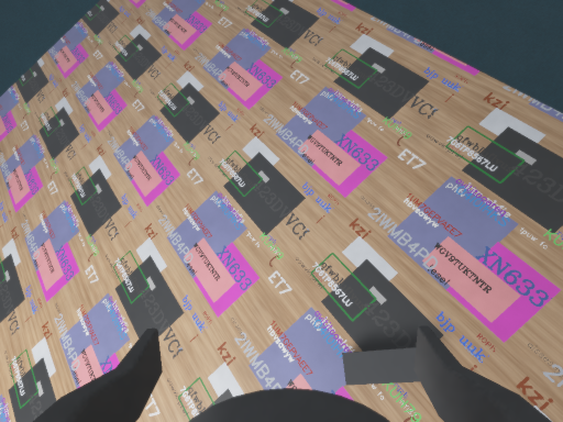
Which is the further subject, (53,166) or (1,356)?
(53,166)

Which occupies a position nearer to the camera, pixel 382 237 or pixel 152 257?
pixel 382 237

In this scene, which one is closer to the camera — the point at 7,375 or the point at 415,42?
the point at 415,42

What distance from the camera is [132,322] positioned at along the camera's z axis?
0.551 m

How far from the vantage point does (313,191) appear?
0.519 metres

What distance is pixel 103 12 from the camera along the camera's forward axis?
3.005ft

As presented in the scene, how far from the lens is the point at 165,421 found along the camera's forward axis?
47.7 centimetres

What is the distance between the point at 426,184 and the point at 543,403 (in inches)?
10.44

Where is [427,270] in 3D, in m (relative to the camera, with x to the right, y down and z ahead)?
(0.178, 0.073, 0.428)

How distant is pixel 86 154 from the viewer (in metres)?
0.737

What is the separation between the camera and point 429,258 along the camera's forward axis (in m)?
0.432

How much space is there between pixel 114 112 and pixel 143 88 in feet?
0.266

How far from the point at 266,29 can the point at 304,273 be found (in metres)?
0.483

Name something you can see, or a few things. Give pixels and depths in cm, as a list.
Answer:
- block (379,366): 38.1 cm

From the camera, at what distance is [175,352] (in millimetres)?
507

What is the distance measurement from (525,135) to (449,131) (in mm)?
88

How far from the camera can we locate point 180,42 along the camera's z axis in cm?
75.7

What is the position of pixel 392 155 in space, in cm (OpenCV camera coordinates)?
(15.7, -7.9, 49.6)
